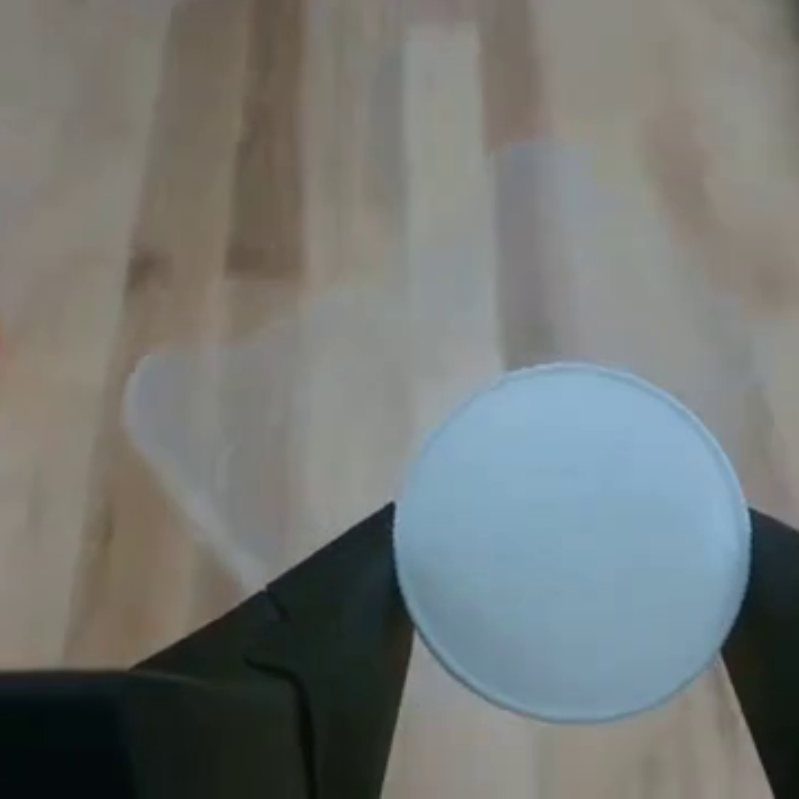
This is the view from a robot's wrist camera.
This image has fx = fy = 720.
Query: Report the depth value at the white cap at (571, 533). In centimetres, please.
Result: 8.9
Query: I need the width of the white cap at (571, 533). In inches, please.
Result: 1.7
